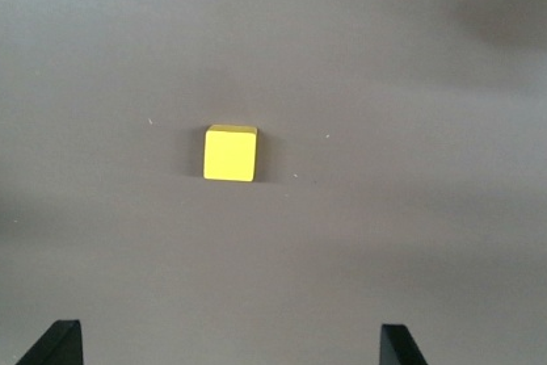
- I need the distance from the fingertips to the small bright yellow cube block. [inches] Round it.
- Approximately 14in.
